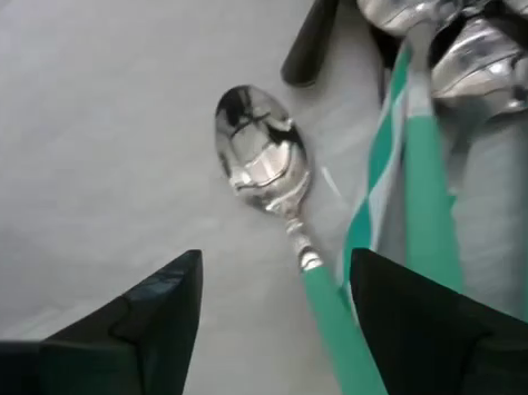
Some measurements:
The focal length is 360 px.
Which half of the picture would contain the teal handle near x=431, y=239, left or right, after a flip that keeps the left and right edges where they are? right
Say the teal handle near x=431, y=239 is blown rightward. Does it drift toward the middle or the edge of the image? the edge
